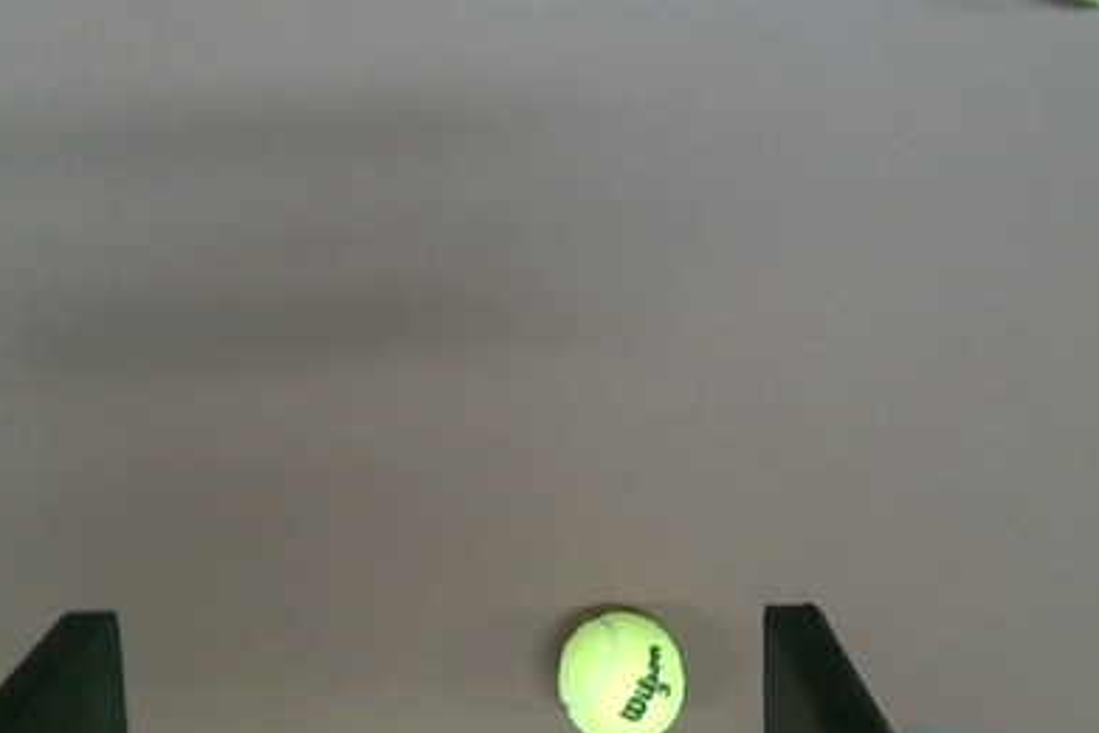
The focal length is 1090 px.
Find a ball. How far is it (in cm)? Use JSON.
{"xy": [621, 680], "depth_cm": 56.8}
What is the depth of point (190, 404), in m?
0.597
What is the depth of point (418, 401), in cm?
59.5
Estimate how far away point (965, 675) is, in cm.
62.9
